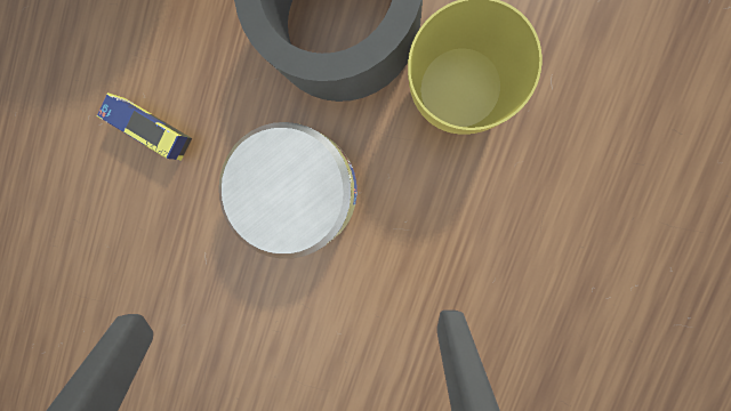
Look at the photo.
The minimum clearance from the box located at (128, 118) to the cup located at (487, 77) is 15.9 centimetres.
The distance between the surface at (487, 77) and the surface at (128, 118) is 24.3 centimetres.
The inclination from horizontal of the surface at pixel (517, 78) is 80 degrees.
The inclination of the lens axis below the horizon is 82 degrees.
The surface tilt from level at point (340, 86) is 90 degrees.
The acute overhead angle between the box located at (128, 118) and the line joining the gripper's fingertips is 31 degrees.
